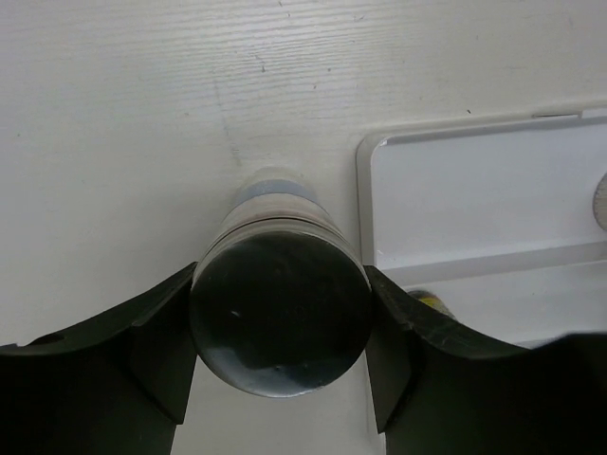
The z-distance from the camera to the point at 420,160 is 26.1cm.
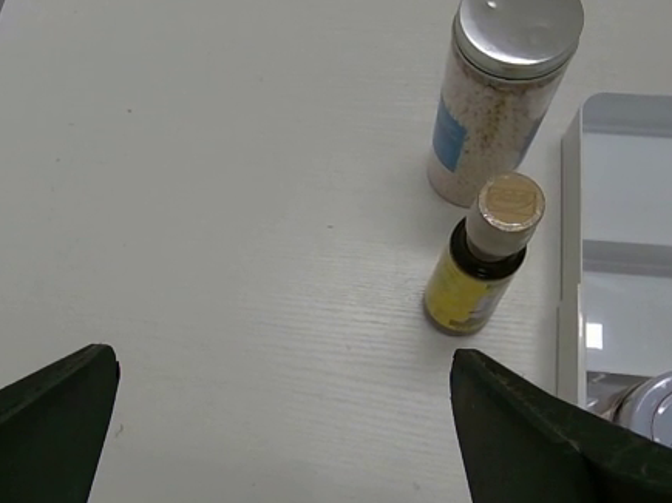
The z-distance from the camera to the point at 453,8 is 47.9cm.
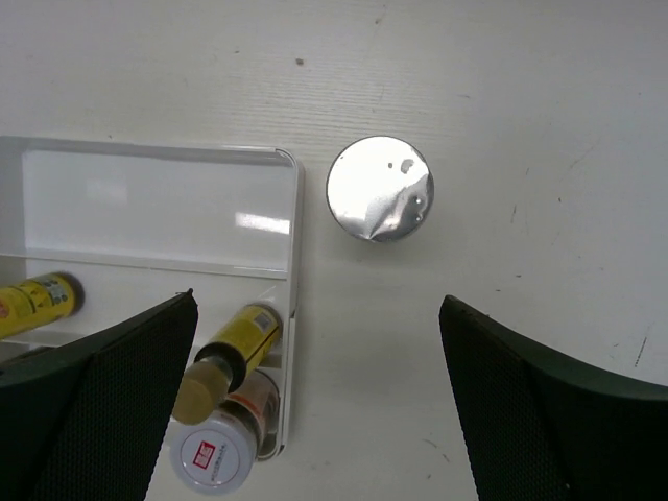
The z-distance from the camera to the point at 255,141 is 36.0cm.
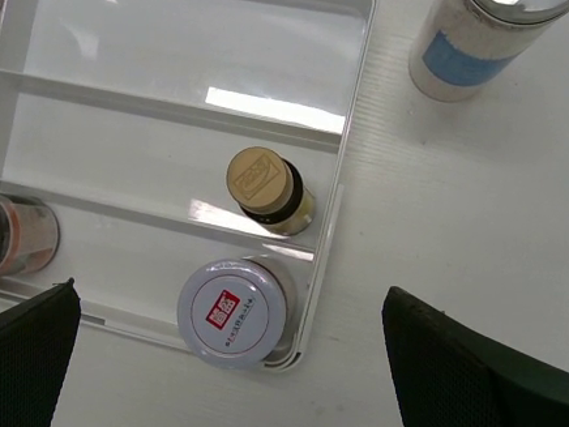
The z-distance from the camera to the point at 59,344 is 13.1cm.
